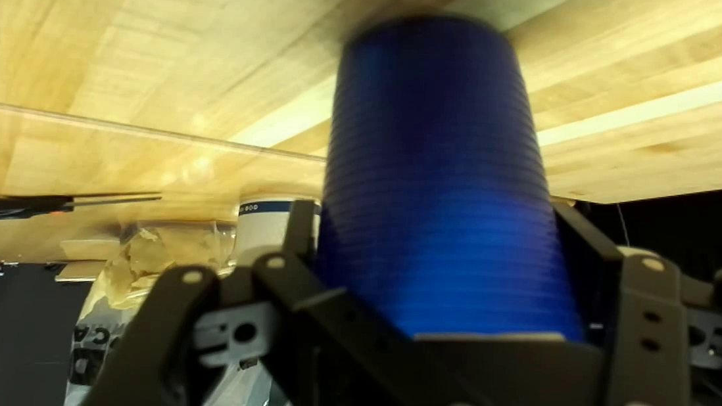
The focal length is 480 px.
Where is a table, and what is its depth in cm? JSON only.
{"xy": [83, 32], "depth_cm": 15.7}
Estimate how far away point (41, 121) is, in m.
0.241
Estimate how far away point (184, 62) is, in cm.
17.9
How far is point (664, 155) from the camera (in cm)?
31.0
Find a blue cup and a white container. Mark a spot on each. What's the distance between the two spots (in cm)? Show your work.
Blue cup: at (438, 175), depth ≈ 12.7 cm
White container: at (262, 226), depth ≈ 43.6 cm
Gap across the image ≈ 10.9 cm
Depth gap = 43.6 - 12.7 = 30.9 cm
Straight-line distance = √(gap across the image² + depth gap²) = √(10.9² + 30.9²) = 32.8 cm
